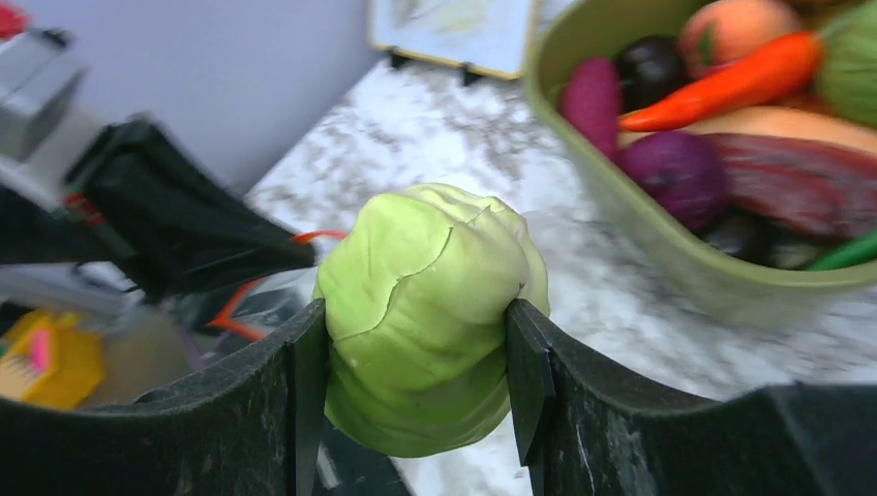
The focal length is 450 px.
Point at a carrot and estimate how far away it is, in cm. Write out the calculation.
Pixel: (778, 69)
Edges: (655, 131), (819, 47)
Apparent span = √((819 − 655)² + (131 − 47)²) = 184 px
Actual span ≈ 11.9 cm
Depth = focal length × actual span ÷ apparent span = 450 × 11.9 ÷ 184 = 29.1 cm
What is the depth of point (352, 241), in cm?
14.3
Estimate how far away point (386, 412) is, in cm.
13.5
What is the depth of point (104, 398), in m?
0.669
